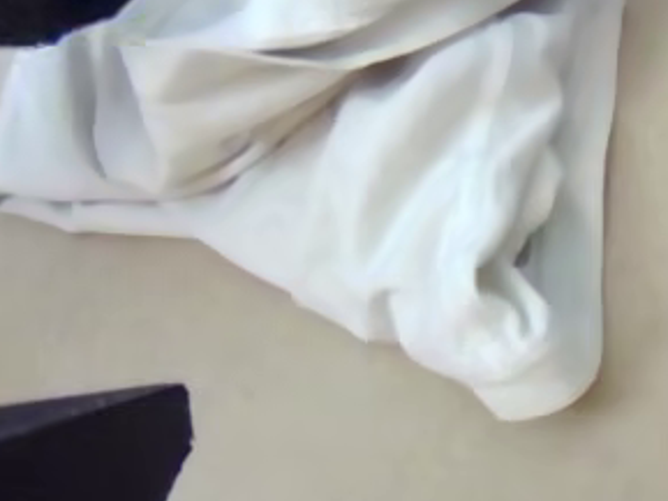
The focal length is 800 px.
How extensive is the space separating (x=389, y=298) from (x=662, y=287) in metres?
0.084

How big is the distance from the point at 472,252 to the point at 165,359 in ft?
0.460

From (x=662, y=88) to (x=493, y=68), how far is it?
2.61 inches

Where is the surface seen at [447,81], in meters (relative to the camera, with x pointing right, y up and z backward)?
(0.034, 0.052, -0.238)

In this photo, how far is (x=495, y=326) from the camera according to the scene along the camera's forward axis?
0.665 feet

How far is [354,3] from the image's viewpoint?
0.246 meters

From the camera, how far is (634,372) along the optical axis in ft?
0.728

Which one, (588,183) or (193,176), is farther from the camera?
(193,176)

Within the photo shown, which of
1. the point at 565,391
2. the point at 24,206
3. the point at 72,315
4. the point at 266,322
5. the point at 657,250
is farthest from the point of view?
the point at 24,206

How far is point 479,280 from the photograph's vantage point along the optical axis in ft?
0.693

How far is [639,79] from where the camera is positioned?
0.261m

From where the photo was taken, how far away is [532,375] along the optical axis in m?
0.201

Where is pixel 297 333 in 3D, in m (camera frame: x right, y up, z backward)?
(-0.013, -0.029, -0.277)

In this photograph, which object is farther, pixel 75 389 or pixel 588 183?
pixel 75 389

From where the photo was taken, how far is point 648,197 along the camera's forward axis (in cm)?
24.2

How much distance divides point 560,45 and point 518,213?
0.218 feet

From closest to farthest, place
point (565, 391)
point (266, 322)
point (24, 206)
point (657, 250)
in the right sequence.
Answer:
1. point (565, 391)
2. point (657, 250)
3. point (266, 322)
4. point (24, 206)

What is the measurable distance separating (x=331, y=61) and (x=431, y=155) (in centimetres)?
4.9

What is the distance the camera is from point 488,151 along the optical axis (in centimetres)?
23.0

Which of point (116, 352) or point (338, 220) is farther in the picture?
point (116, 352)

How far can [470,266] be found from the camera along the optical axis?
0.207m

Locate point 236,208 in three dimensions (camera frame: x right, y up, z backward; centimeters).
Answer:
(-3.6, 1.5, -29.3)

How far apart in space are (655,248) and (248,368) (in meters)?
0.145
